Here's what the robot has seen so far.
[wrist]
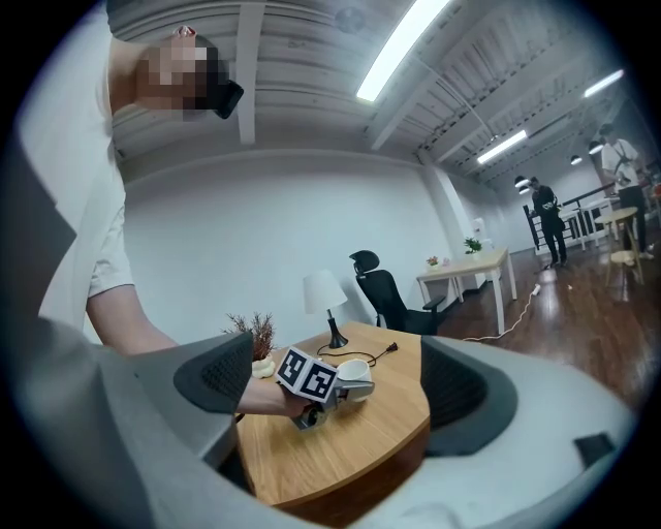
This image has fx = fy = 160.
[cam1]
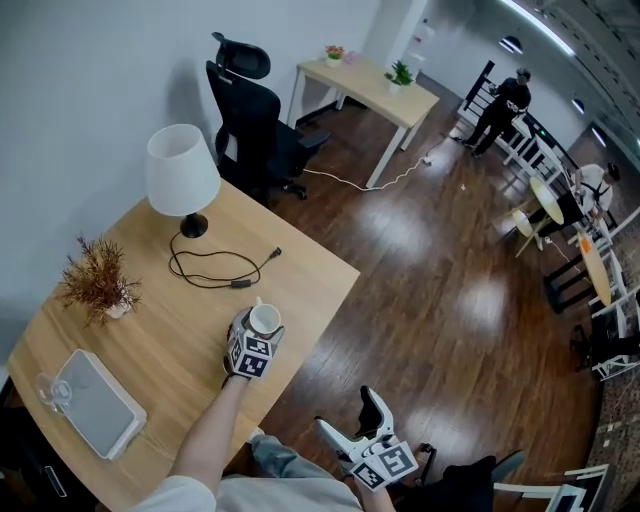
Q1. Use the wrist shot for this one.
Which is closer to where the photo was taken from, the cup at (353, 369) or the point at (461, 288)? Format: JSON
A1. {"answer": "cup at (353, 369)"}

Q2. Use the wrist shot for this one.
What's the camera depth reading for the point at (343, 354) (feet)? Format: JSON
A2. {"answer_ft": 1.9}

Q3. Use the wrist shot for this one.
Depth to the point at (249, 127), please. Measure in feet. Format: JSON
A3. {"answer_ft": 3.6}

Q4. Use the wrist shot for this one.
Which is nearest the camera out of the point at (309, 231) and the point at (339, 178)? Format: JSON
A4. {"answer": "point at (309, 231)"}

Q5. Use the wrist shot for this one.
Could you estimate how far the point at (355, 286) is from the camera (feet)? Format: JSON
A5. {"answer_ft": 5.0}

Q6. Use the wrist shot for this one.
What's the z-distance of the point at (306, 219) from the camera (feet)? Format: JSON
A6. {"answer_ft": 4.9}

